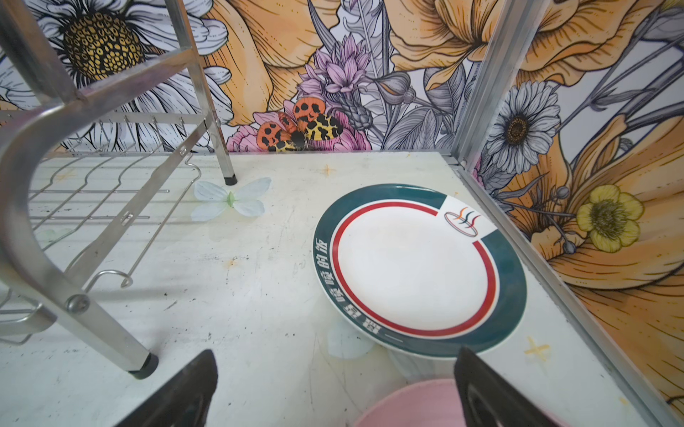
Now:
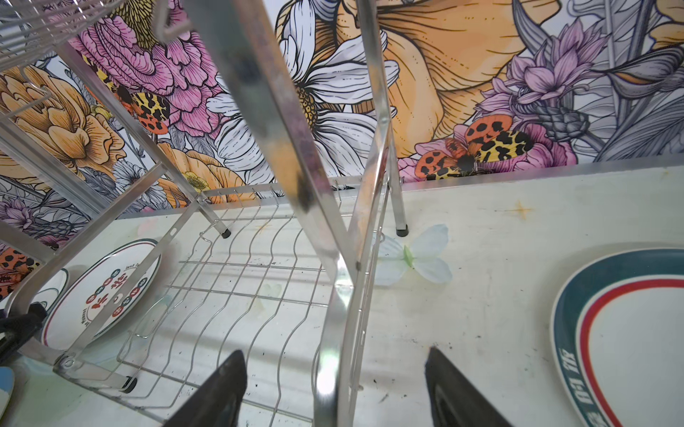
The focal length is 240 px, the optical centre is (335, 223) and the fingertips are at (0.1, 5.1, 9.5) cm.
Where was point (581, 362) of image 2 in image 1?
[331, 249]
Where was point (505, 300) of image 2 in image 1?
[299, 223]
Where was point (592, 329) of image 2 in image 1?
[345, 231]
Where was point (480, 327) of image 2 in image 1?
[275, 242]
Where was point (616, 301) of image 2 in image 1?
[365, 214]
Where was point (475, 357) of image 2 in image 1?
[265, 261]
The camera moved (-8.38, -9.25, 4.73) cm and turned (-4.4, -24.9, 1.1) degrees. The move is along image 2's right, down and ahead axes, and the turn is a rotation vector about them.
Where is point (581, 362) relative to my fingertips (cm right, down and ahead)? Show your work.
Same point in image 1: (331, 249)
Lens distortion: small
Corrected for the turn = (331, 249) rotated by (4.4, 24.9, -1.1) degrees = (442, 231)
Shift in x = 442 - 581 = -139 px
Pixels from centre = 442 - 335 = 107 px
Depth = (focal length · move right - pixels from centre · move ahead) / shift = (240 · (-8.38) - 107 · 4.73) / (-139) = (-2011.2 - 506.11) / (-139) = -2517.31 / (-139) = 18.1 cm
Right of the camera ≈ 18.7 cm
Down from the camera ≈ 9.8 cm
From the fingertips = (right, down, depth) - fingertips = (18.7, 9.8, 18.1) - (0.1, 5.1, 9.5) = (18.6, 4.7, 8.6) cm
Is that point where the fingertips would close? no
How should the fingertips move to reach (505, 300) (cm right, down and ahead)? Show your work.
Same point in image 1: (299, 223)
Lens distortion: small
Corrected for the turn = (299, 223) rotated by (4.4, 24.9, -1.1) degrees = (405, 204)
Shift in x = 405 - 505 = -100 px
Pixels from centre = 405 - 335 = 70 px
Depth = (focal length · move right - pixels from centre · move ahead) / shift = (240 · (-8.38) - 70 · 4.73) / (-100) = (-2011.2 - 331.1) / (-100) = -2342.3 / (-100) = 23.4 cm
Right of the camera ≈ 16.7 cm
Down from the camera ≈ 7.0 cm
From the fingertips = (right, down, depth) - fingertips = (16.7, 7.0, 23.4) - (0.1, 5.1, 9.5) = (16.6, 1.9, 13.9) cm
Is that point where the fingertips would close? no
